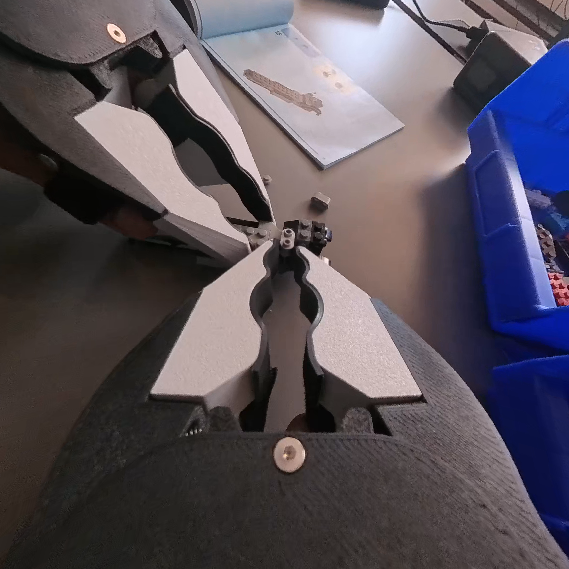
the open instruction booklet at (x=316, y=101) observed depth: 26.2 cm.
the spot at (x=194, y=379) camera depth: 6.9 cm.
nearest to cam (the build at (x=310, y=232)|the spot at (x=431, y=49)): The build at (x=310, y=232).
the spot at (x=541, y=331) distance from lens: 16.8 cm.
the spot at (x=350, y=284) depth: 10.3 cm.
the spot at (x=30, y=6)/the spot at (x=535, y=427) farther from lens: The spot at (x=535, y=427).
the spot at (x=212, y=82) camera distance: 13.5 cm.
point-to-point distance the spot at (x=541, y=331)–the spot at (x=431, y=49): 41.5 cm.
